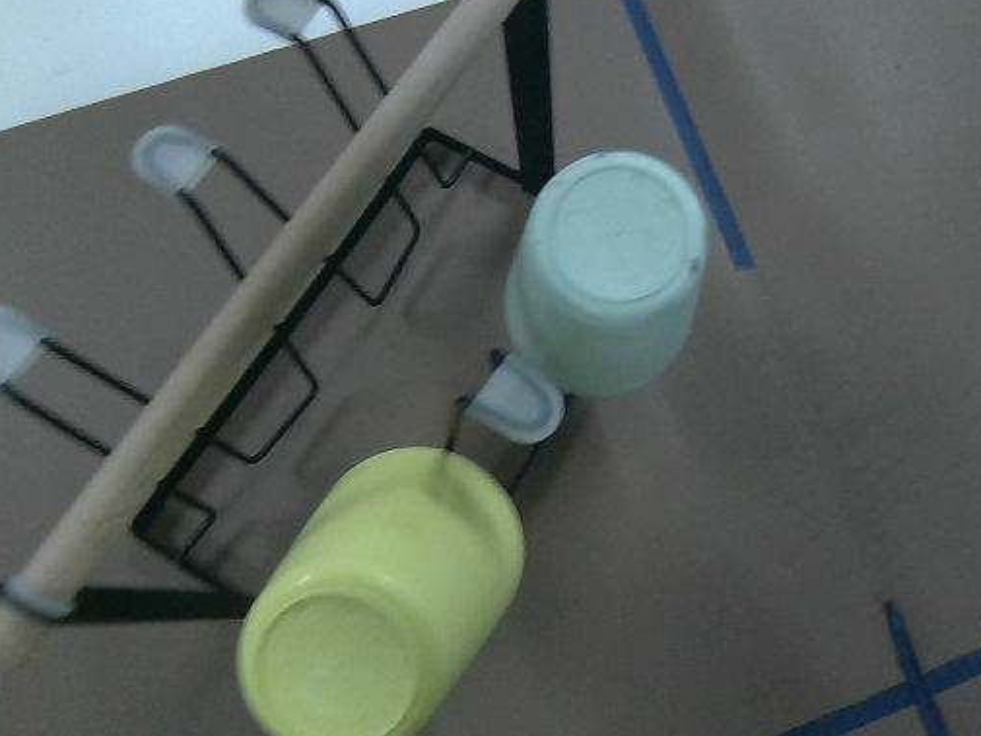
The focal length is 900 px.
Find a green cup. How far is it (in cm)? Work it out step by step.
Position in the image: (397, 579)
Opposite edges: (291, 546), (467, 664)
Size in pixels = √((467 - 291)² + (664 - 546)²) = 212 px
Physical size ≈ 6.4 cm
Depth = focal length · physical size / size in pixels = 900 · 6.4 / 212 = 27.2 cm
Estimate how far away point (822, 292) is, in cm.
45.8
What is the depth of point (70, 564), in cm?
25.0
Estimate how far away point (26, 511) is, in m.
0.41
